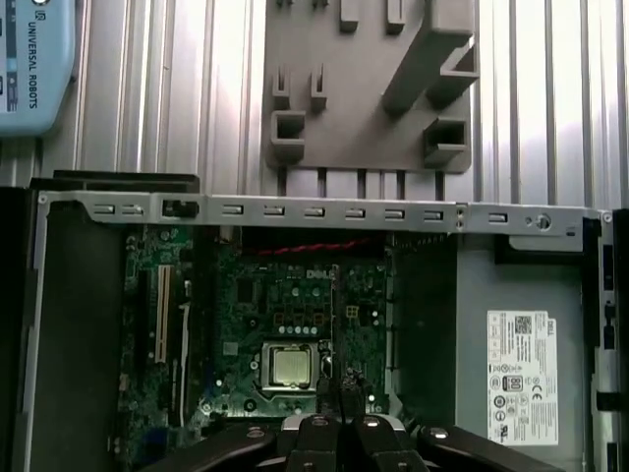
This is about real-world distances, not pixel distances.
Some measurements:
Question: dist the spot at x=129, y=252 to the spot at x=441, y=408?
Answer: 29.2 cm.

Question: what is distance between the spot at x=277, y=34 and the spot at x=140, y=421
Answer: 39.1 cm.

Question: How far from the spot at x=167, y=120 is the spot at x=319, y=116?
Answer: 15.0 cm.

Question: Please tell me the depth of the spot at x=441, y=408 as seen from the camera.
Answer: 24.5 cm.

Question: I'm checking: the spot at x=140, y=421 further than 50 cm from the camera?
Answer: No.

Question: Give me the range from the camera to the spot at x=167, y=120.
Answer: 38.3 cm.

